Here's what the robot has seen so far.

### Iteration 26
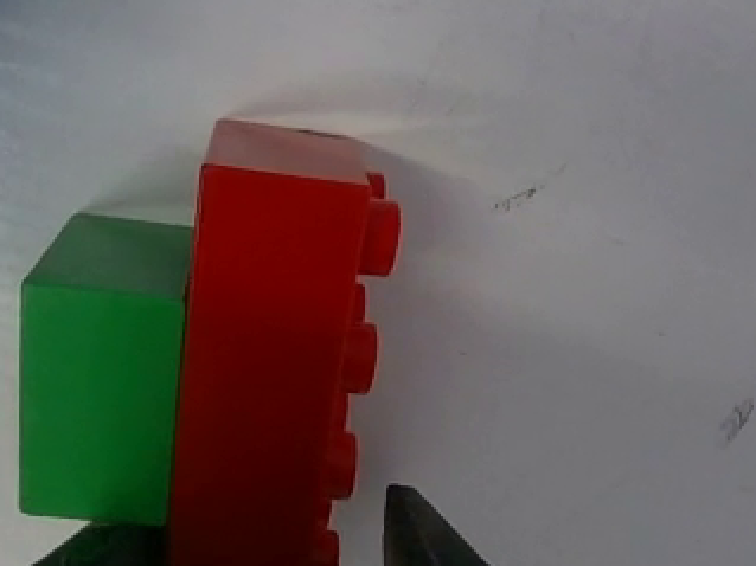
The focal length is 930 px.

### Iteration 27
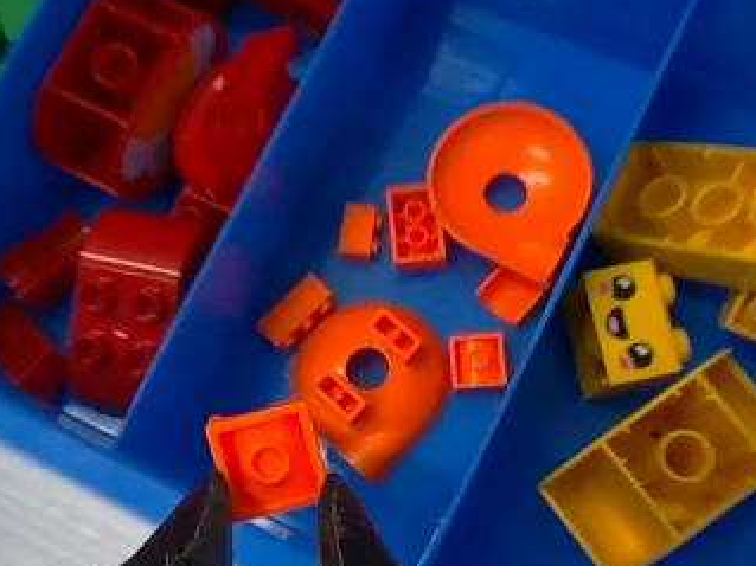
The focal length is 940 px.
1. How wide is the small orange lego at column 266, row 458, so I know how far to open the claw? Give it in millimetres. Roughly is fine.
About 16 mm
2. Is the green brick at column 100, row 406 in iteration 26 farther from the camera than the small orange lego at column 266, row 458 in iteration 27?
No
